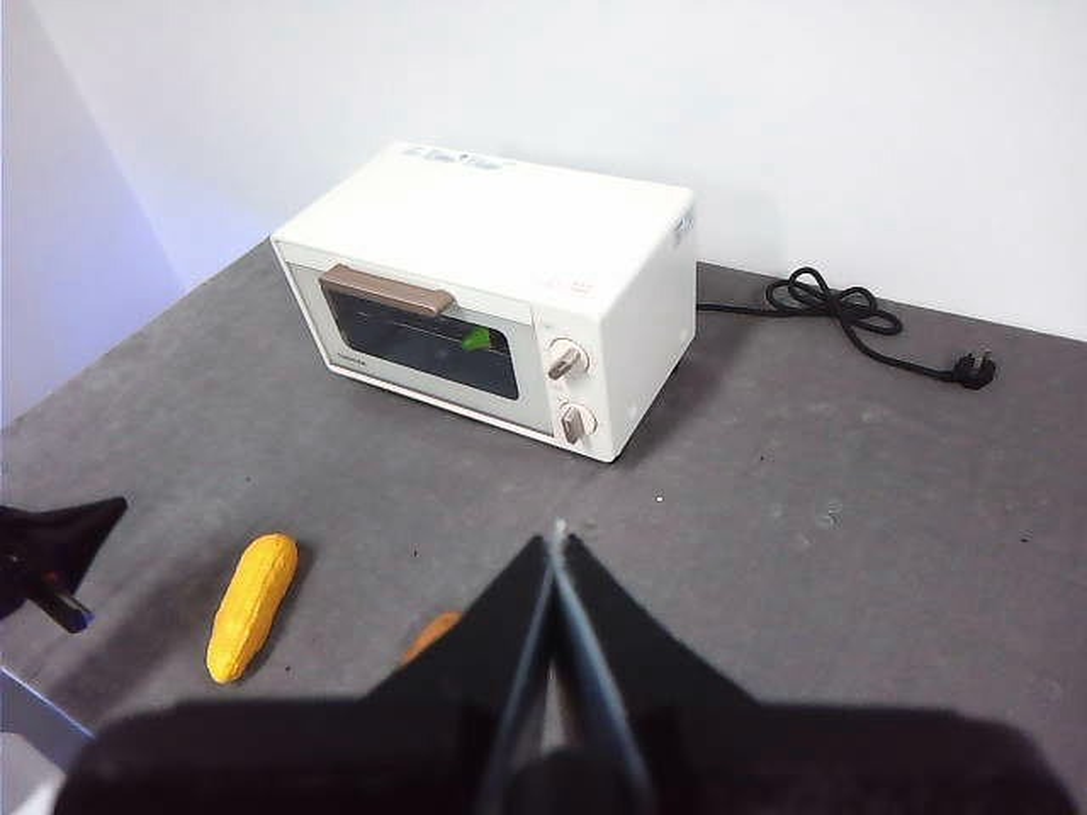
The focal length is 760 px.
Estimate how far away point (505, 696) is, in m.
0.080
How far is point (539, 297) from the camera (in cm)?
61.9
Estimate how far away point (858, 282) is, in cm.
88.3
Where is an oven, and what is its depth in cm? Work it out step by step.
Pixel: (510, 221)
Endpoints: (280, 265), (694, 333)
Size in the image = √((694 - 280)² + (333 - 265)²) = 420 px
True size ≈ 42.4 cm
Depth = focal length × true size / size in the image = 760 × 42.4 / 420 = 76.7 cm
